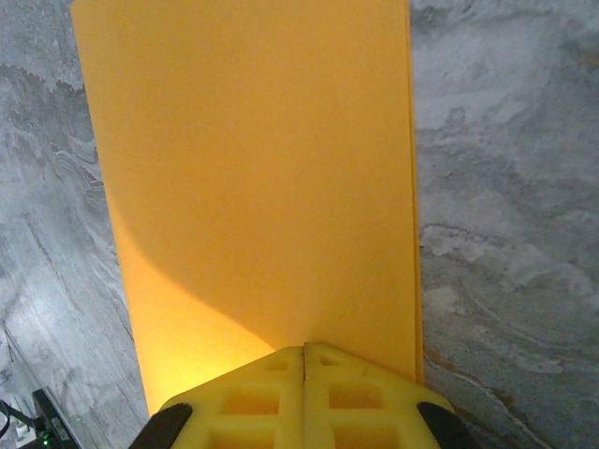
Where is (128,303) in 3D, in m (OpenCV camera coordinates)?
(-0.082, 0.038, 0.174)

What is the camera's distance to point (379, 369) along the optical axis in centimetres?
7.5

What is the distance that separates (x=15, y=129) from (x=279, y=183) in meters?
0.277

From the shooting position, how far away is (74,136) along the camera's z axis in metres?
0.182

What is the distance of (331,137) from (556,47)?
0.127 ft

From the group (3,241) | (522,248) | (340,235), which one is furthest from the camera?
(3,241)

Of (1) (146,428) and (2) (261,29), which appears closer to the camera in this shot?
(1) (146,428)

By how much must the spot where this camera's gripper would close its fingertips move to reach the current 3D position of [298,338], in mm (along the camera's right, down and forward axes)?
(-2, -6, 1)

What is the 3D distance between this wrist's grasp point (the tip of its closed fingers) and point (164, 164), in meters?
0.078

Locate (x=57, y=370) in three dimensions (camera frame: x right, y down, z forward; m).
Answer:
(-0.234, 0.140, 0.348)

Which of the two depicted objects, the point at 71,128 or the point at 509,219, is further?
the point at 71,128

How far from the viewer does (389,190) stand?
2.72 inches

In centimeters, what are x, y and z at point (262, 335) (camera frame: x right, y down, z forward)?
(-1.1, 3.2, 10.4)

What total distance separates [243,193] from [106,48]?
8.8 cm

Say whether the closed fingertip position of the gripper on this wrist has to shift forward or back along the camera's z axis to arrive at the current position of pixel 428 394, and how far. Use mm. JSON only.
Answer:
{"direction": "back", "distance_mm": 27}

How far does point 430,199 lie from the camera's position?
0.213ft

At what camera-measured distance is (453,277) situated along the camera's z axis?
65 millimetres

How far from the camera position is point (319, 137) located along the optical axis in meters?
0.076

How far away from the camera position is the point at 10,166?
30.2 centimetres

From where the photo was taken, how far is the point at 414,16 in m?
0.060

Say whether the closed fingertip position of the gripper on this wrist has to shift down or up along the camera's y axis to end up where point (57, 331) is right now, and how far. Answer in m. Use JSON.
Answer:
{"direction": "down", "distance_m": 0.056}

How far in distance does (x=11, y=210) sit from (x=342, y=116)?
15.24 inches

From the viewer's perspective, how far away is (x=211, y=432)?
5.8 centimetres

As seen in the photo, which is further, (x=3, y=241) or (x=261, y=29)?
(x=3, y=241)

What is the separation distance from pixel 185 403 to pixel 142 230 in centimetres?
9.8

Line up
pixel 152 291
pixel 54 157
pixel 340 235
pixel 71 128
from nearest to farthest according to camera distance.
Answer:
pixel 340 235 < pixel 152 291 < pixel 71 128 < pixel 54 157

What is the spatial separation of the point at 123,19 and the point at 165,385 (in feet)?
0.476
